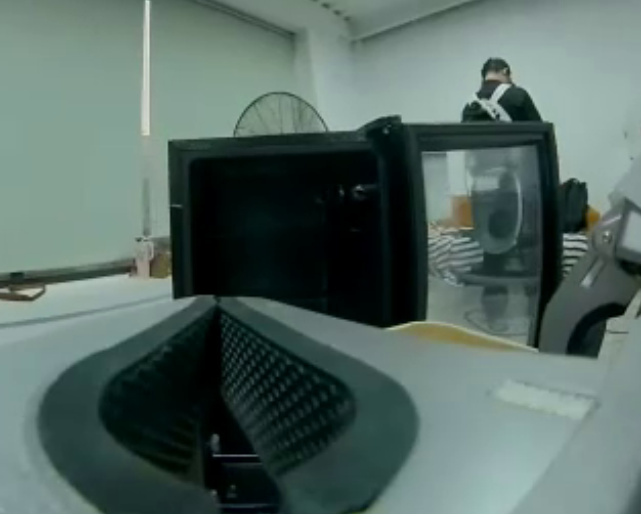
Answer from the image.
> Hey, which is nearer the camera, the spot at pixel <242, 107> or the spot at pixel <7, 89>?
the spot at pixel <7, 89>
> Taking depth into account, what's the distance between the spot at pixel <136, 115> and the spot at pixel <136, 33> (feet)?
roughly 2.0 feet
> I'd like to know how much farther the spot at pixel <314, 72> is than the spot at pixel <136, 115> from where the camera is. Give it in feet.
roughly 3.9 feet
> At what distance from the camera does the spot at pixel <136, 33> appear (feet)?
roughly 4.7 feet
